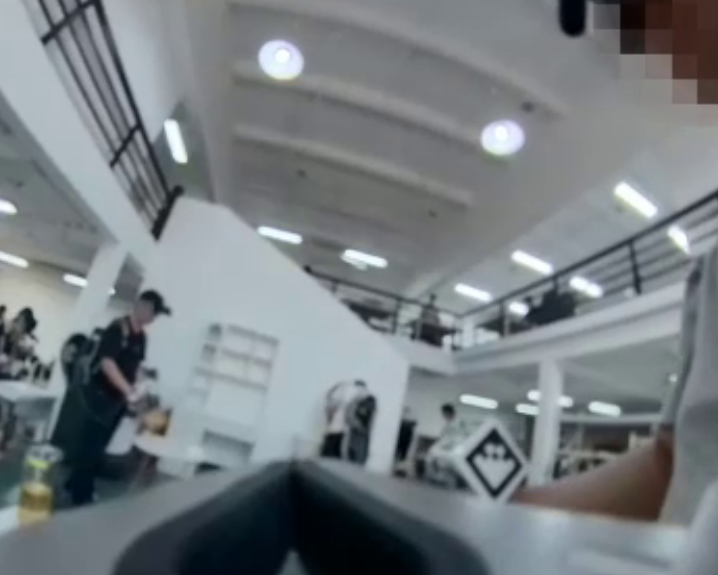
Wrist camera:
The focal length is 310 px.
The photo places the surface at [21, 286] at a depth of 4.27 meters.
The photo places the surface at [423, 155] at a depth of 6.25 meters.
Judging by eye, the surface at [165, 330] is 3.45 meters from the camera.
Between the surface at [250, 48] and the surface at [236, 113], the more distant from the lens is the surface at [236, 113].
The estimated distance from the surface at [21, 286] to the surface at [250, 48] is 6.66 meters.
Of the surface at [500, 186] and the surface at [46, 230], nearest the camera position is the surface at [46, 230].
